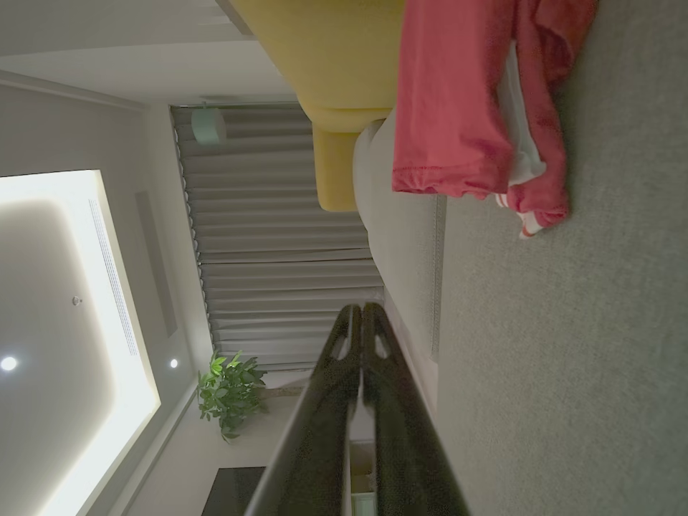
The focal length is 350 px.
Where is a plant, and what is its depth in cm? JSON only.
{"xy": [229, 388], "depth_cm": 336.8}
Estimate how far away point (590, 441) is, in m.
0.158
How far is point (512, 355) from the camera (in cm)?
22.3
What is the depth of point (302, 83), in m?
1.001
